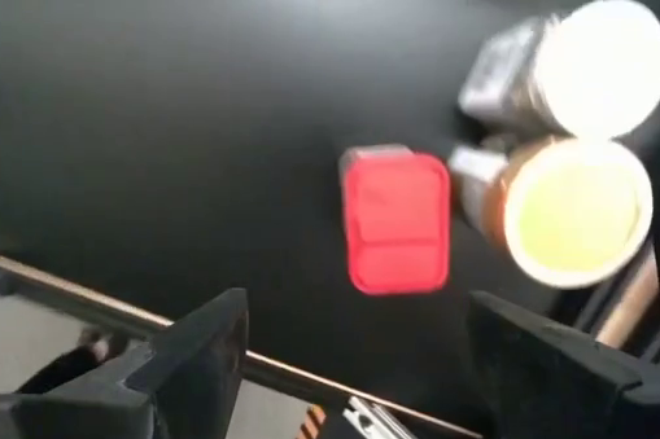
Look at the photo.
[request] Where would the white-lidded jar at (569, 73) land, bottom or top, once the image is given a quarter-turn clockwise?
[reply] bottom
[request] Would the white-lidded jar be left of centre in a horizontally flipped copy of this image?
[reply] yes
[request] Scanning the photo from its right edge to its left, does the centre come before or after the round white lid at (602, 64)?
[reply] after
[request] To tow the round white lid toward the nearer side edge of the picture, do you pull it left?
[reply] no
